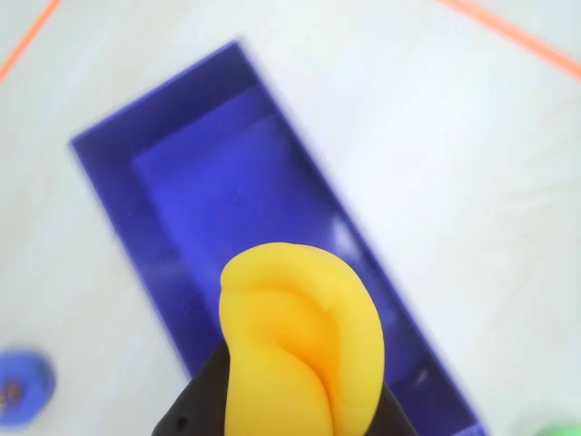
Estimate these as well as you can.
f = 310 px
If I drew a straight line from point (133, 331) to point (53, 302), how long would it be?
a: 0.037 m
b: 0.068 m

b

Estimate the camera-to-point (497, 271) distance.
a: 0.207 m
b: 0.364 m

a

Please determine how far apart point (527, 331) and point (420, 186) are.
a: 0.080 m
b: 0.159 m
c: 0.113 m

c

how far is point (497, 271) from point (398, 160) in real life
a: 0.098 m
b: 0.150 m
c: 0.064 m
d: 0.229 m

a

